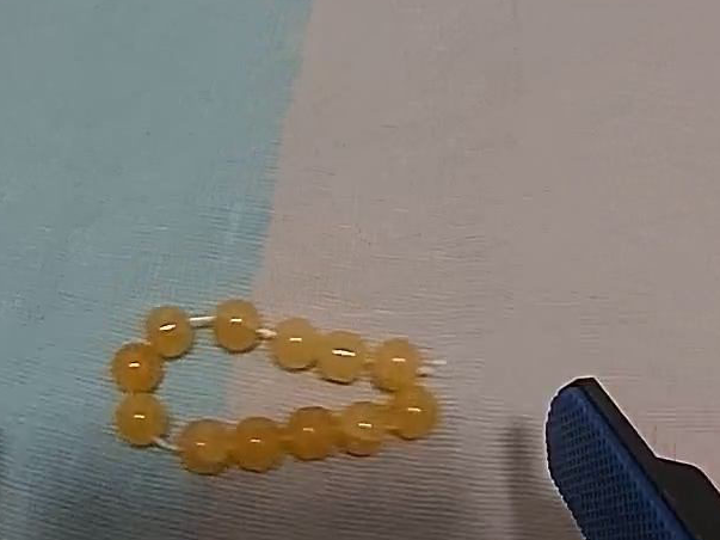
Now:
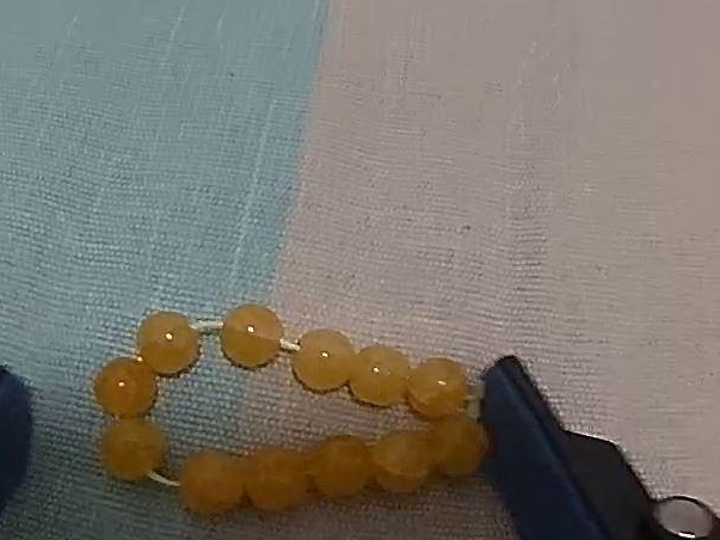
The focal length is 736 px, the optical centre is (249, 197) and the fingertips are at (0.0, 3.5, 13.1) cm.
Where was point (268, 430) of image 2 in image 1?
[251, 403]
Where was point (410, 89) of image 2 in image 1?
[373, 115]
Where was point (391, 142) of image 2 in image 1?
[355, 161]
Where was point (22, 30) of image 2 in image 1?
[34, 75]
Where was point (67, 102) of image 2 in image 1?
[75, 135]
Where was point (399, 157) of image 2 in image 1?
[363, 173]
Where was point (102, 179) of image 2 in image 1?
[108, 200]
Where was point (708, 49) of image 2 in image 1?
[648, 70]
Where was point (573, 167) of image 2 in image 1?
[519, 179]
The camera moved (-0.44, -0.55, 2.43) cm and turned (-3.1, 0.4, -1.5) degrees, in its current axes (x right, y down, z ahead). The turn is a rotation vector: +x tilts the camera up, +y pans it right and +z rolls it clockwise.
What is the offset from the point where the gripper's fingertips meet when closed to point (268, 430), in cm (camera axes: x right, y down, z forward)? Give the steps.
Match in image 1: (251, 403)
Lens distortion: small
With the camera's turn undone = (251, 403) rotated by (3.1, -0.4, 1.5) degrees = (241, 361)
Disparity in y = 361 - 430 = -69 px
Pixels from centre = 361 - 197 = 164 px
Depth = (focal length * move down - pixels from centre * move ahead) / disparity = (736 * (-0.55) - 164 * 2.43) / (-69) = (-404.8 - 398.52) / (-69) = -803.32 / (-69) = 11.6 cm
Right of the camera ~ 0.3 cm
Down from the camera ~ 3.9 cm
From the fingertips = (right, down, depth) - fingertips = (0.3, 3.9, 11.6) - (0.0, 3.5, 13.1) = (0.3, 0.4, -1.5) cm
If I closed now, would that point be between the fingertips? yes
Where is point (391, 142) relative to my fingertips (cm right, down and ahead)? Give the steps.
Match in image 1: (355, 161)
Lens distortion: small
With the camera's turn undone = (355, 161) rotated by (3.1, -0.4, 1.5) degrees = (352, 124)
Disparity in x = 352 - 391 = -39 px
Pixels from centre = 352 - 249 = 103 px
Depth = (focal length * move right - pixels from centre * move ahead) / disparity = (736 * (-0.44) - 103 * 2.43) / (-39) = (-323.84 - 250.29) / (-39) = -574.13 / (-39) = 14.7 cm
Right of the camera = (x - centre x) * depth / focal length = (391 - 249) * 14.7 / 736 = 2.8 cm
Down from the camera = (y - centre y) * depth / focal length = (142 - 197) * 14.7 / 736 = -1.1 cm
From the fingertips = (right, down, depth) - fingertips = (2.8, -1.1, 14.7) - (0.0, 3.5, 13.1) = (2.8, -4.6, 1.6) cm
If I closed now, would that point be between the fingertips? no
